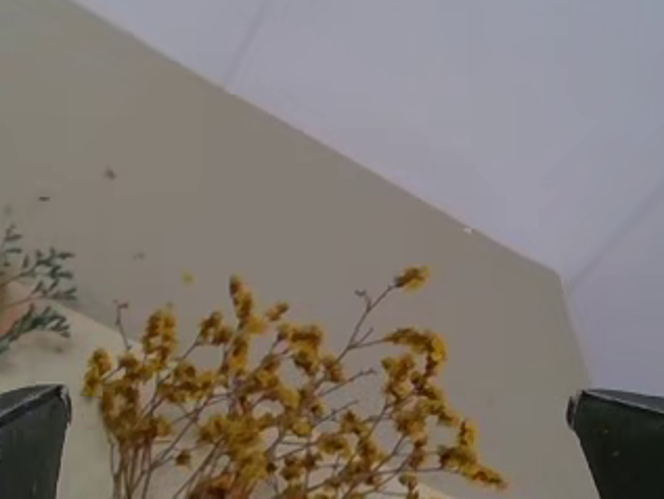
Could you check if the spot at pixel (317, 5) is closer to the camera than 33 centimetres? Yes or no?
no
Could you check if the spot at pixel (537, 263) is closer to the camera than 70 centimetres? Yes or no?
no
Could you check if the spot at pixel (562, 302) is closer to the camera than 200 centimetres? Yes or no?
yes
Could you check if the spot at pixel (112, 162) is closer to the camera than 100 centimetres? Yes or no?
yes
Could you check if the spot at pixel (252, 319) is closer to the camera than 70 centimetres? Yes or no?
yes
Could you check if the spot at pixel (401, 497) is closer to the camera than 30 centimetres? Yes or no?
no
